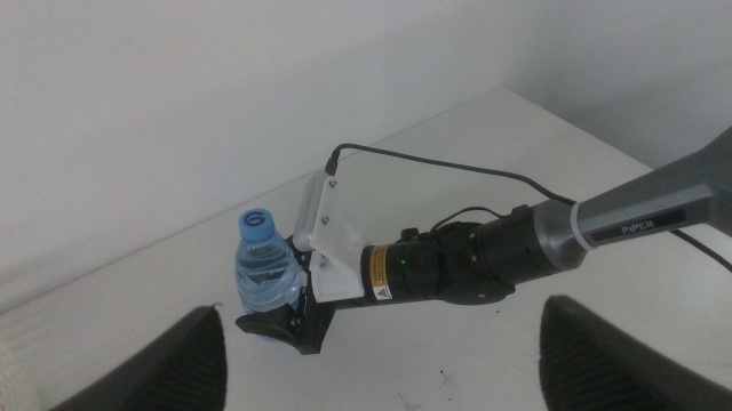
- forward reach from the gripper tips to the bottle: 31.6 cm
